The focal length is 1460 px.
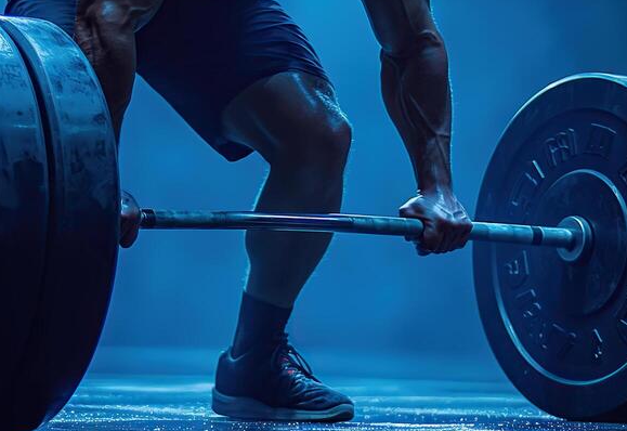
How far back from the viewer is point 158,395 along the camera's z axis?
3.08 meters

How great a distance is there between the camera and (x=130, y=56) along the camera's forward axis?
213cm

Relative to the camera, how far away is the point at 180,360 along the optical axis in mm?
5190

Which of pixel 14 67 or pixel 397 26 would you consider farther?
pixel 397 26

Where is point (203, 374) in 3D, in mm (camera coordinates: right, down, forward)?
(-324, 462, 4299)

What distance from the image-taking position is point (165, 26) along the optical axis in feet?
8.17

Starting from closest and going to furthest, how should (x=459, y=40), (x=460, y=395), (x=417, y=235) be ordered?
(x=417, y=235)
(x=460, y=395)
(x=459, y=40)

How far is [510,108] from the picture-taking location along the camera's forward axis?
6141mm

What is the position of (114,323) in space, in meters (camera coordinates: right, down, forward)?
(-0.83, 0.44, 6.05)

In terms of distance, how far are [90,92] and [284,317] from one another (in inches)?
33.6

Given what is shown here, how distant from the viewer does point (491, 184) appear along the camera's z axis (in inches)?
106

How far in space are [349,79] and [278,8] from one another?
11.7 ft

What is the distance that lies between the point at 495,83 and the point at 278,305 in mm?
3744

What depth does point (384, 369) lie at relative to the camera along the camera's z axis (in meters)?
4.61

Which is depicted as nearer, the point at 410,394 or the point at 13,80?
the point at 13,80

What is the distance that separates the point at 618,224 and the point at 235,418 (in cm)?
70

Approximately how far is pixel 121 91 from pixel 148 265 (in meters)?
3.83

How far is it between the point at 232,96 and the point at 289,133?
0.13 meters

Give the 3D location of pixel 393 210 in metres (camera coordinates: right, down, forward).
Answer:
(0.34, -0.02, 6.21)

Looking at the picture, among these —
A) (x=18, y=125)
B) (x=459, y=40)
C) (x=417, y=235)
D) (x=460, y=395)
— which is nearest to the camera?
(x=18, y=125)

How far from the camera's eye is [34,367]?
169cm

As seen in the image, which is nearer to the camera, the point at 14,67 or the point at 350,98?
the point at 14,67

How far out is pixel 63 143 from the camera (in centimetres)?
169
